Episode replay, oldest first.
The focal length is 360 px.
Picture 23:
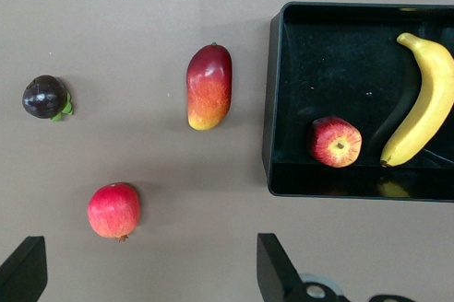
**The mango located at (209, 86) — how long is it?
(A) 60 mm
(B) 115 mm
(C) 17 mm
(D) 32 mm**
B

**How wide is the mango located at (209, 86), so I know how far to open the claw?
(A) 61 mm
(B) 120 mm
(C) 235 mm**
A

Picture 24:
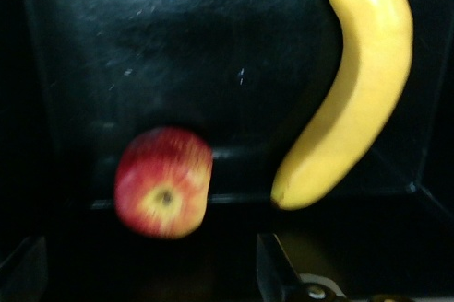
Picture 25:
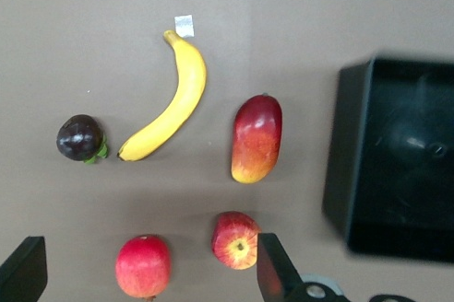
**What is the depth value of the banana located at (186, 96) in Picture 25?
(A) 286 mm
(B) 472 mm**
B

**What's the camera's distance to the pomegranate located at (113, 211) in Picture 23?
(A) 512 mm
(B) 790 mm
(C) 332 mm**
A

